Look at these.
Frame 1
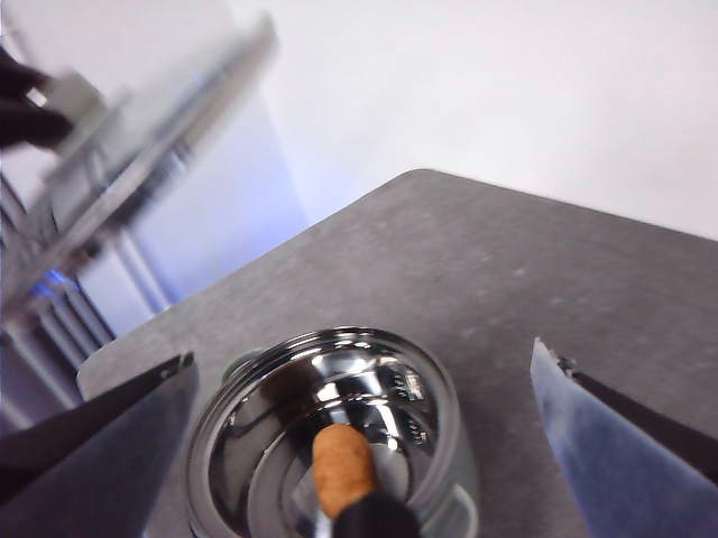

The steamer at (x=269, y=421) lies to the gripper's left.
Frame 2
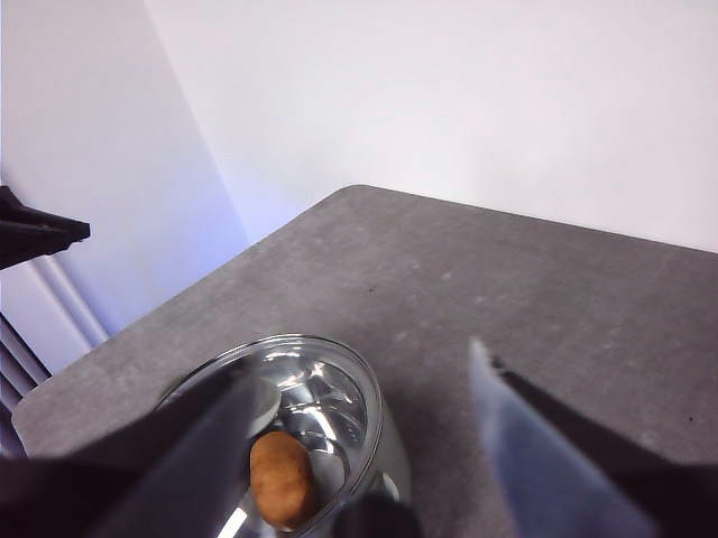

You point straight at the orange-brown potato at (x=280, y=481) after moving 7.5 cm left and 26.0 cm down.
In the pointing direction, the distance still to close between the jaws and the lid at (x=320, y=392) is 33.6 cm.
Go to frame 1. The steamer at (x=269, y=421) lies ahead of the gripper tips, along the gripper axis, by 31.0 cm.
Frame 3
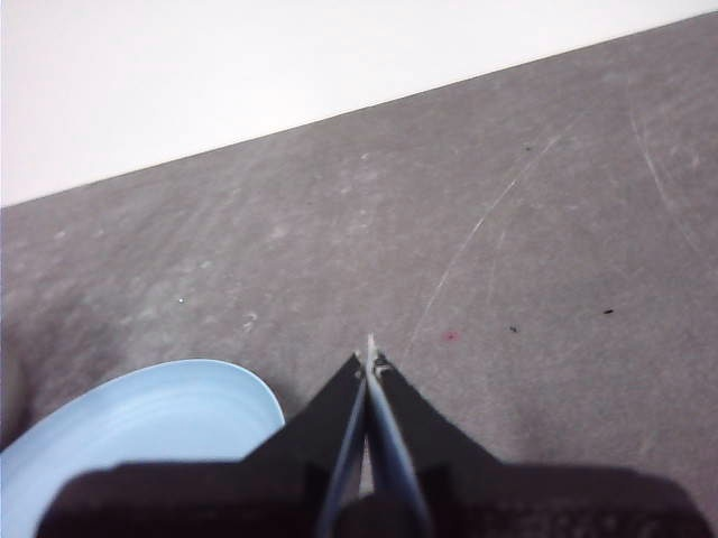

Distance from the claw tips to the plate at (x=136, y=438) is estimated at 23.9 cm.
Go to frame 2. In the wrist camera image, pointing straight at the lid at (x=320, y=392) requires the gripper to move down.
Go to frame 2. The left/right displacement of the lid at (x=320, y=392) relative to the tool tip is 5.0 cm left.
